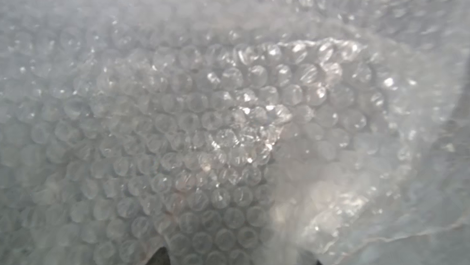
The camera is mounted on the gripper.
- gripper translation to the bubble wrap sheet at (186, 89): 2.2 centimeters to the left, 5.5 centimeters up, 4.0 centimeters forward
